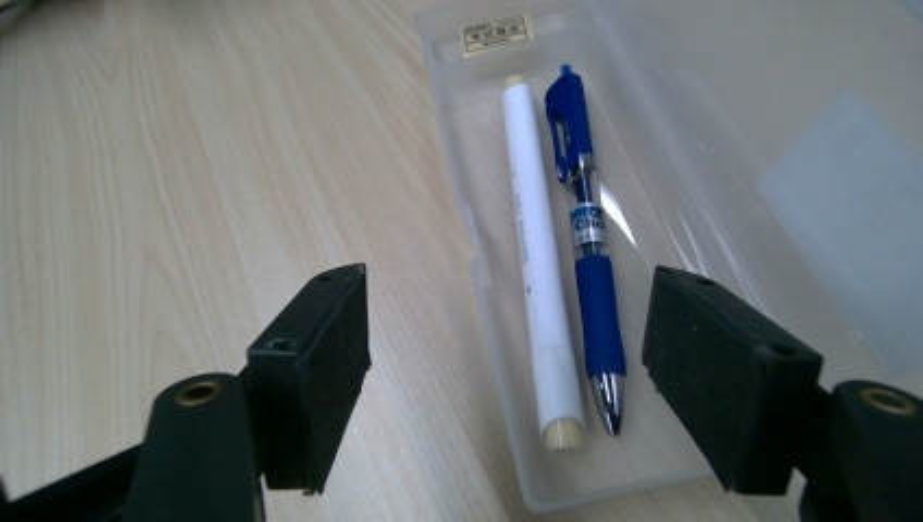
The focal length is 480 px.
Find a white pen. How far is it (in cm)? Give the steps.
Location: (536, 283)
Edges: (522, 265), (559, 260)
Apparent size = sqrt((559 - 522)^2 + (265 - 260)^2) = 37 px
Real size ≈ 1.2 cm
Distance = focal length * real size / apparent size = 480 * 1.2 / 37 = 15.6 cm
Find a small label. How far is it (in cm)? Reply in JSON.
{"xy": [497, 33], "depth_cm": 21.2}
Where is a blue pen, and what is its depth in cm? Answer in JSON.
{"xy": [586, 251], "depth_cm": 15.6}
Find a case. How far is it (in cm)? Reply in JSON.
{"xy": [651, 218], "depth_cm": 17.0}
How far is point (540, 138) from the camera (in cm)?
19.7
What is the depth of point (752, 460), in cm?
7.0
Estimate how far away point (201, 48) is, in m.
0.271
